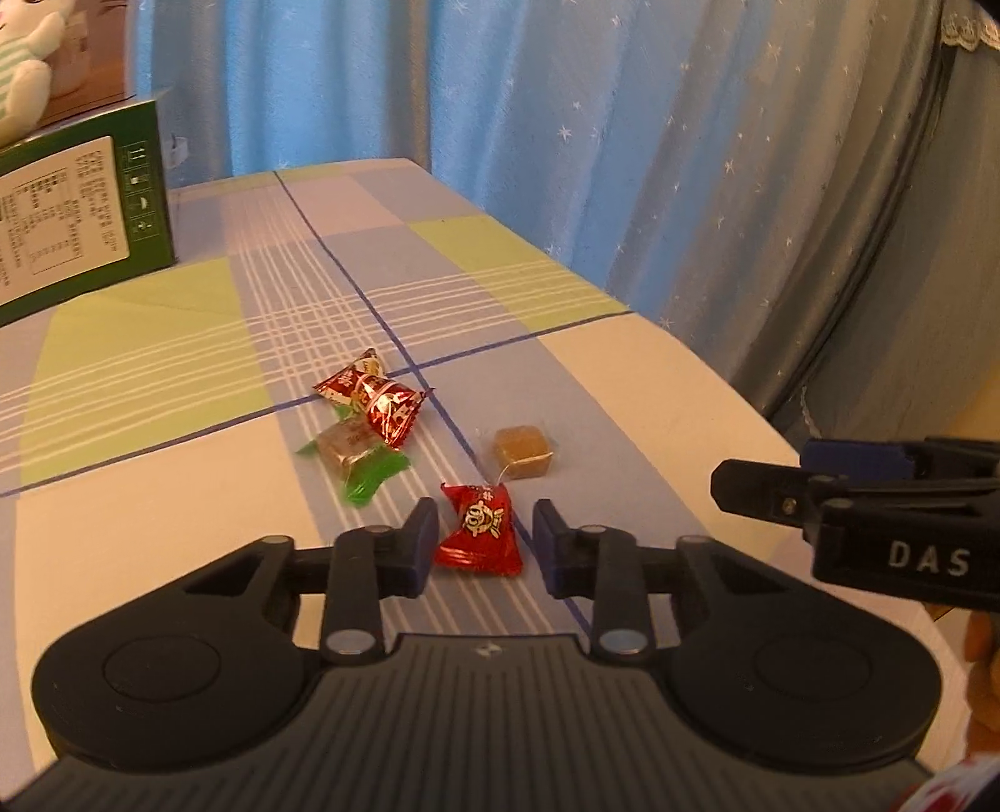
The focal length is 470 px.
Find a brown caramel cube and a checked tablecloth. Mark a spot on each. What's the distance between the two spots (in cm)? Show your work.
Brown caramel cube: pixel (522, 451), depth ≈ 19.2 cm
Checked tablecloth: pixel (157, 350), depth ≈ 21.2 cm
Difference in the image plane ≈ 20.5 cm
Depth difference = 21.2 − 19.2 = 2.0 cm
Distance = √(difference in the image plane² + depth difference²) = √(20.5² + 2.0²) = 20.6 cm
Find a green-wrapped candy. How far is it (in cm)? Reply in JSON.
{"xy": [354, 455], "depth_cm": 17.3}
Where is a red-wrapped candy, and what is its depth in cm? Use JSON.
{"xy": [480, 531], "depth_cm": 15.6}
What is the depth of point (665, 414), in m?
0.24
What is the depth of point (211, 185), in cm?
41.7
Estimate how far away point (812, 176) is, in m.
0.64
